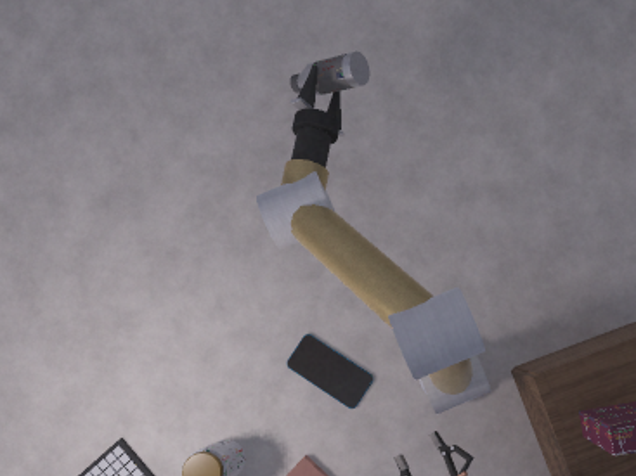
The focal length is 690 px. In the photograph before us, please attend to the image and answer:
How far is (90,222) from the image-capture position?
1456mm

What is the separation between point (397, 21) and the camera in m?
1.417

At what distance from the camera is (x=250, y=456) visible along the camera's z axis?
52.49 inches

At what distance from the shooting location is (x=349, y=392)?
1.313 metres

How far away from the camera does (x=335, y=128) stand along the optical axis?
44.38 inches

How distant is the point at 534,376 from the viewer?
99.3 cm

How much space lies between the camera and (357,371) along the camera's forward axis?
1.316 metres

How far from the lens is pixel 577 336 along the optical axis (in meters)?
1.265
